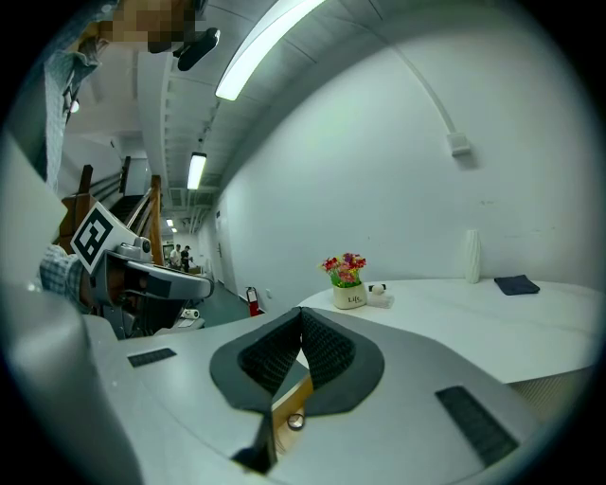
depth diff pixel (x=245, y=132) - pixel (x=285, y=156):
0.53 m
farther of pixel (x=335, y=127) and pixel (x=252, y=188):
pixel (x=252, y=188)
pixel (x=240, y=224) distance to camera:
2.04 m
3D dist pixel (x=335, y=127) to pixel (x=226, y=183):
2.42 m
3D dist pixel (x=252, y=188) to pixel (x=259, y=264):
0.95 m
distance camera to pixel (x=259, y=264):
1.71 m
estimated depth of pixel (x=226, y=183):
2.49 m
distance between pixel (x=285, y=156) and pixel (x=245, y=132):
1.18 m
